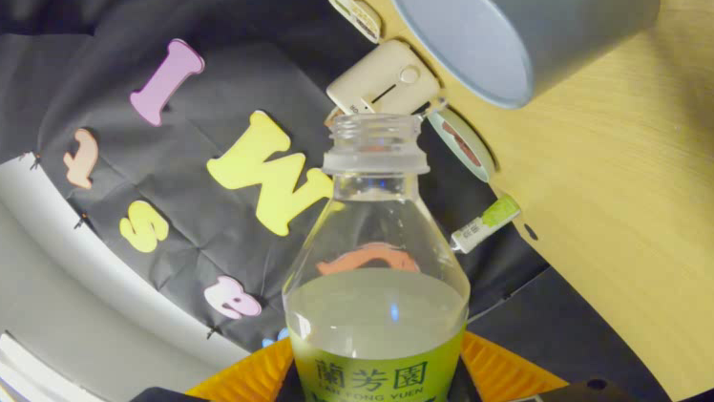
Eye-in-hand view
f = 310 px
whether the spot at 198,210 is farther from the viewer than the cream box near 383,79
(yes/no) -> Yes
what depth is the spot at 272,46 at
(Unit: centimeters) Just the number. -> 65.2
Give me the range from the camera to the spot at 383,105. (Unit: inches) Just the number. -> 17.4
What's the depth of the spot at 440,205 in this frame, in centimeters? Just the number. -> 85.5
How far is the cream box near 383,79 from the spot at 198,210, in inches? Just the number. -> 31.3
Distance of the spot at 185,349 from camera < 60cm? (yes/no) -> No
